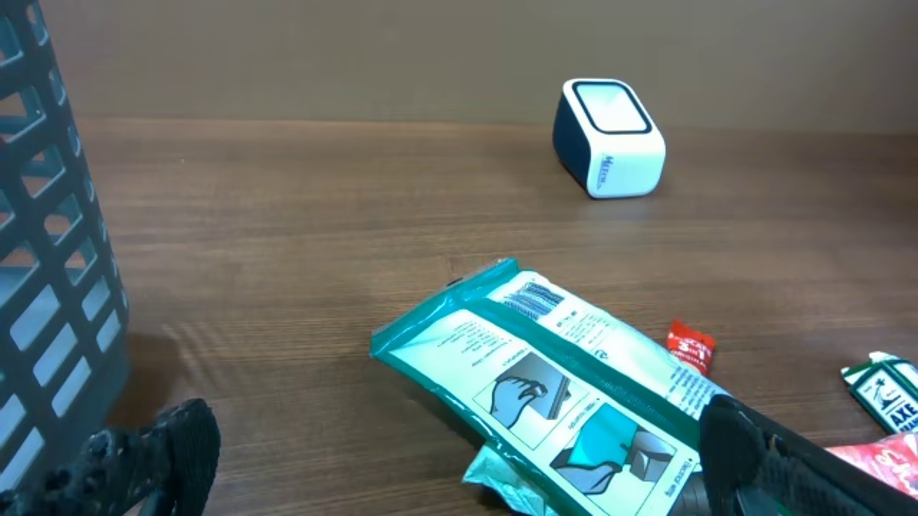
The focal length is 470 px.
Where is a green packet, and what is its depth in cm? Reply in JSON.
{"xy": [591, 436], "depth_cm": 21.8}
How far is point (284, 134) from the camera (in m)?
0.541
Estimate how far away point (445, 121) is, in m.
0.611
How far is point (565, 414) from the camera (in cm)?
22.7
